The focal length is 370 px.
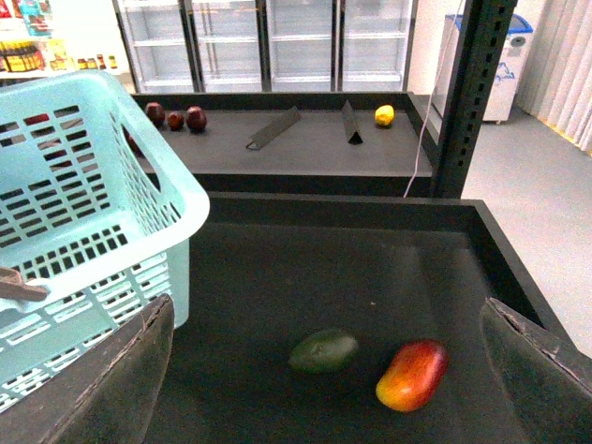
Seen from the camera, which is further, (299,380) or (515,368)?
(299,380)

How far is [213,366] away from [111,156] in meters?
0.316

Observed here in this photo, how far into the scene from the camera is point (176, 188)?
0.271 m

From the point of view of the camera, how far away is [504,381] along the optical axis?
0.294 feet

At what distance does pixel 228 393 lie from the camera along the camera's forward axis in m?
0.498

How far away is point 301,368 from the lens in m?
0.506

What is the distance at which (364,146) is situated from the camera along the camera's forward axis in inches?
46.62

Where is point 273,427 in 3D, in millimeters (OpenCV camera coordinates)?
(-29, 257, 459)

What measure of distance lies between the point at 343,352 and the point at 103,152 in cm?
39.8

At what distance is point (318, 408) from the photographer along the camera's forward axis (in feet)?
1.565

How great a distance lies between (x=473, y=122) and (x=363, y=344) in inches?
18.08

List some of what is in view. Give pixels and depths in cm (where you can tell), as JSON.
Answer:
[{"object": "avocado", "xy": [323, 351], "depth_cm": 50.1}, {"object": "oblong red-and-yellow fruit", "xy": [412, 374], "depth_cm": 46.3}, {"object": "dark tray", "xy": [277, 269]}]

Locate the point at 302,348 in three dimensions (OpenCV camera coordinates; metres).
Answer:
(0.008, 0.175, 0.511)

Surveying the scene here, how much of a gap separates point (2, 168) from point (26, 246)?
108mm

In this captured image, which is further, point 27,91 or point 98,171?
point 98,171

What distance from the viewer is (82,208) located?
0.470 meters

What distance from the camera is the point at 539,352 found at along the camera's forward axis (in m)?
0.078

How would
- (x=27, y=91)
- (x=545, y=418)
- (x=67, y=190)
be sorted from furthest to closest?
(x=67, y=190)
(x=27, y=91)
(x=545, y=418)
